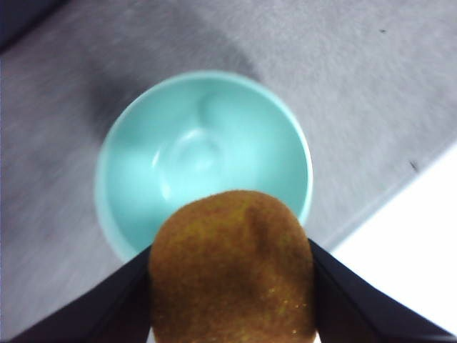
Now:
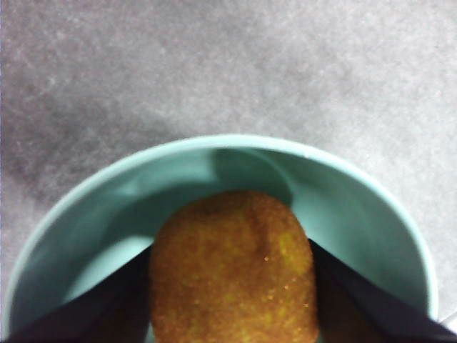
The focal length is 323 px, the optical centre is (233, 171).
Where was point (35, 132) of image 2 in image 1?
[96, 95]
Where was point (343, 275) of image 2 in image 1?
on the gripper
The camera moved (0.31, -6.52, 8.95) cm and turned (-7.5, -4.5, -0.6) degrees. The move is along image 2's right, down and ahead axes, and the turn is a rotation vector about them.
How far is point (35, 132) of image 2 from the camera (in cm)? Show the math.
Same point in image 1: (96, 95)
Lens distortion: small
Without the rotation = (96, 95) rotated by (7.5, 4.5, 0.6) degrees = (121, 50)
Disparity in x = 121 - 35 = 86 px
Pixels from centre = 121 - 233 = -112 px
Depth = (focal length × move right - pixels from centre × move ahead) / disparity = (323 × 0.31 - (-112) × 8.95) / 86 = (100.13 - (-1002.4)) / 86 = 1102.53 / 86 = 12.8 cm
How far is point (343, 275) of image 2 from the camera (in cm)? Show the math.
Same point in image 1: it moves with the camera, so can't triangulate
Estimated depth ≈ 9.3 cm
